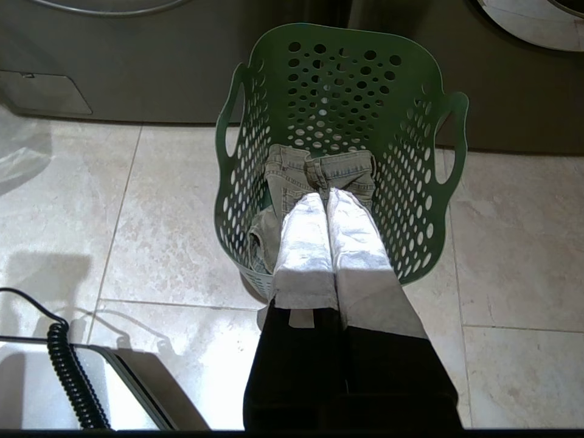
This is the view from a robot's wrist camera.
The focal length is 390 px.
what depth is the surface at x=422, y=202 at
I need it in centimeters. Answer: About 51.6 cm.
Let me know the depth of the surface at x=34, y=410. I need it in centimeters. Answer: About 41.1 cm.
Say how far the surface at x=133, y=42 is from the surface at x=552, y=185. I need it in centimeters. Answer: About 86.6 cm.
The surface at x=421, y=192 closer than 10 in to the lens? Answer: No.
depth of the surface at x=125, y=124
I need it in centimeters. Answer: About 84.3 cm.
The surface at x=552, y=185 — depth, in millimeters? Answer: About 828 mm.
